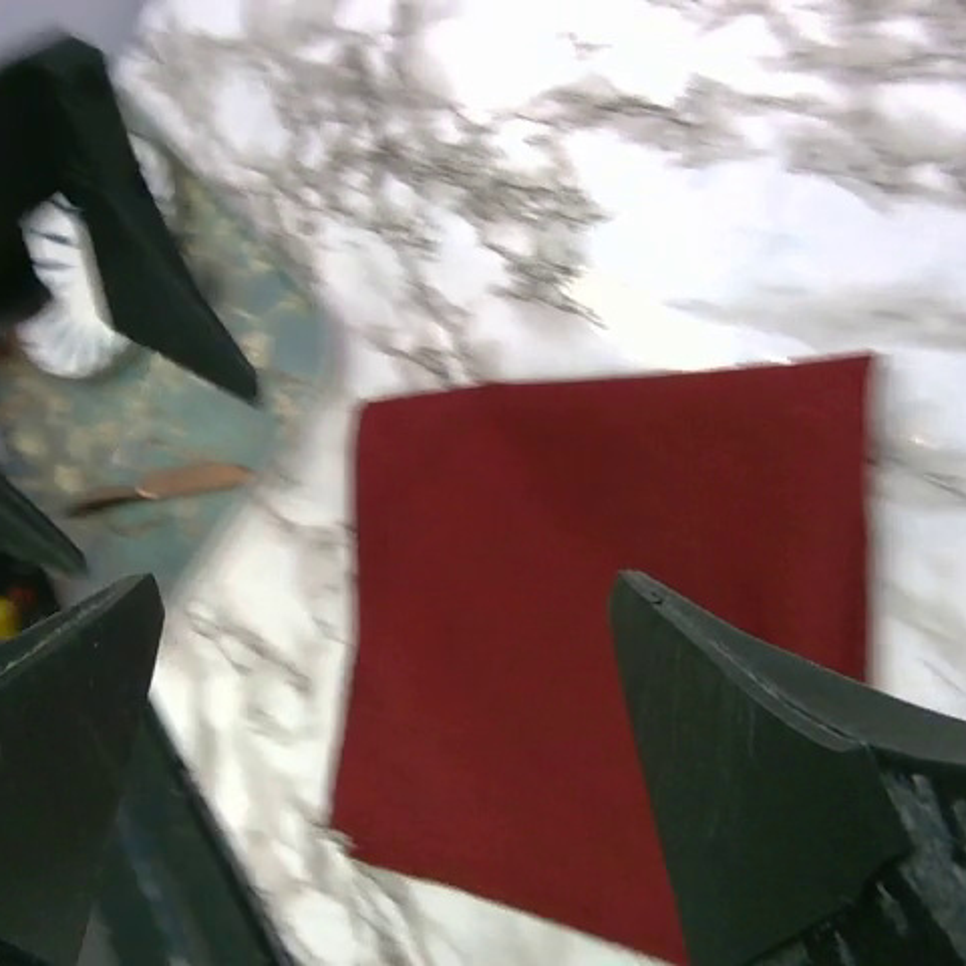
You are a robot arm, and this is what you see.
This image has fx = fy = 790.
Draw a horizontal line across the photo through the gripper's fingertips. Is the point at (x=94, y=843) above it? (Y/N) N
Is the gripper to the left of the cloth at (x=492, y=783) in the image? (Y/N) Y
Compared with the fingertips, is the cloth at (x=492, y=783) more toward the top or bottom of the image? bottom
